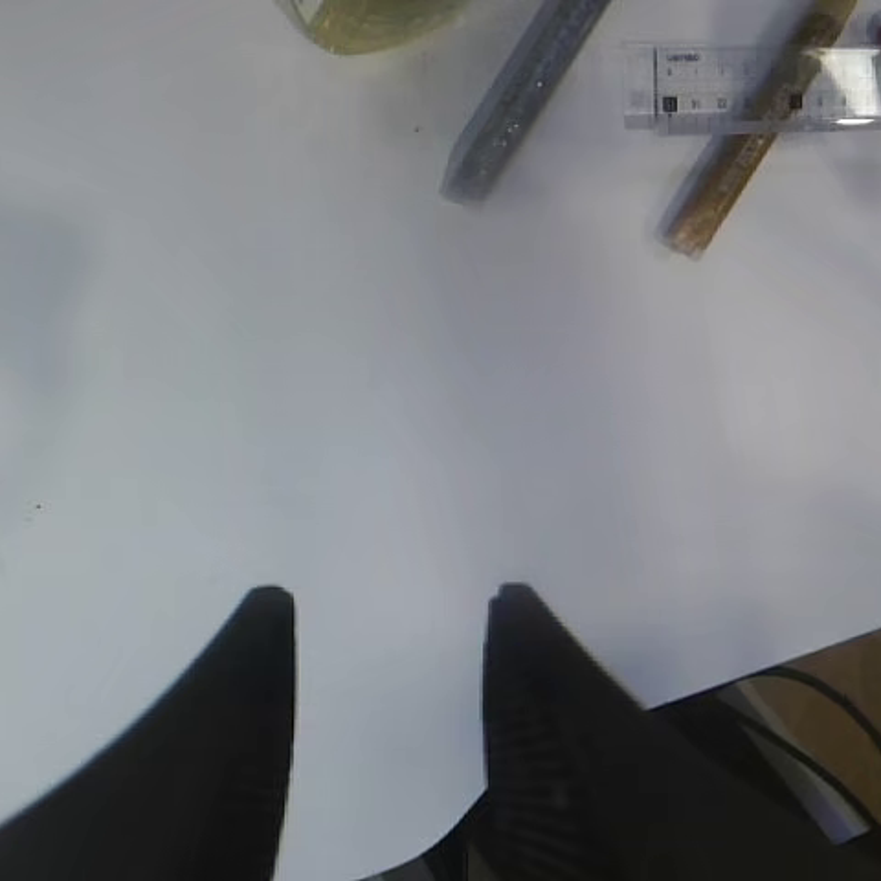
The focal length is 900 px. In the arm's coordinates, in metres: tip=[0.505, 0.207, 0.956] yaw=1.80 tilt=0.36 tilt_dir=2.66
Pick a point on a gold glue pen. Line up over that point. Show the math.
Gold glue pen: pixel (738, 155)
Where the gripper would land: (253, 450)
Error right in the picture ≈ 0.178 m
Error up in the picture ≈ 0.104 m
Picture right, in the arm's axes = (cos(yaw), sin(yaw)) = (cos(1.80), sin(1.80)) = (-0.227, 0.974)
Picture up, in the arm's axes = (-sin(yaw), cos(yaw)) = (-0.974, -0.227)
Move = error right × picture right + error up × picture up = 0.178 × (-0.227, 0.974) + 0.104 × (-0.974, -0.227) = (-0.142, 0.150) m
Target = tip + move = (0.505, 0.207) + (-0.142, 0.150) = (0.363, 0.357) m
Distance to move = √((-0.142)² + 0.150²) = 0.207 m
Lined up before the move (within 0.02 m)? 0.207 ≥ 0.02, so no
